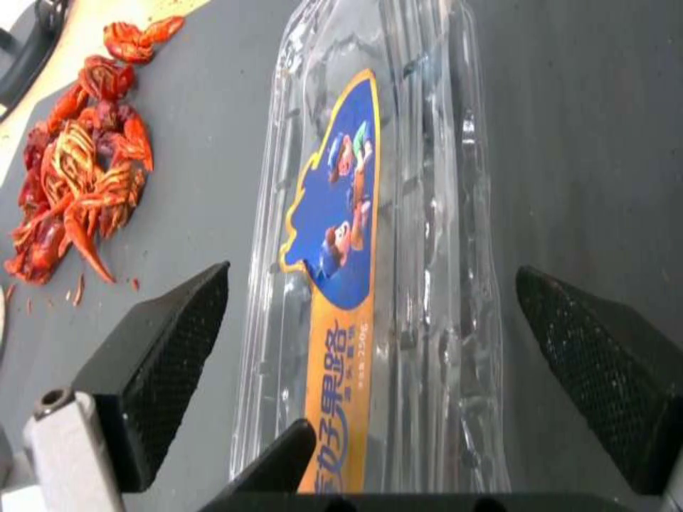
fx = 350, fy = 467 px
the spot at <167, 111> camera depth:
308 mm
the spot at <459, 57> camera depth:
177 mm
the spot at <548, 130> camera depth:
151 mm
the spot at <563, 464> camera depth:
118 mm
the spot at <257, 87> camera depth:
256 mm
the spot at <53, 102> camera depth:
457 mm
